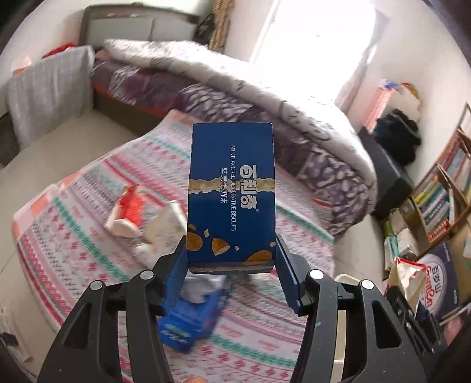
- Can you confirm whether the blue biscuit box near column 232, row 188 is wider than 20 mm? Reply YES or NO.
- YES
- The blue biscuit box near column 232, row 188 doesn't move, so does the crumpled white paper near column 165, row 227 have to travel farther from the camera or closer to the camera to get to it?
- closer
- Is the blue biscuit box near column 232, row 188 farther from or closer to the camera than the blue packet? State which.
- closer
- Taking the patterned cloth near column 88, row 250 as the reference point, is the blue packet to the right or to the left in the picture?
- right
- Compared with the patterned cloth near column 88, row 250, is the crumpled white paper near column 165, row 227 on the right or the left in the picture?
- right
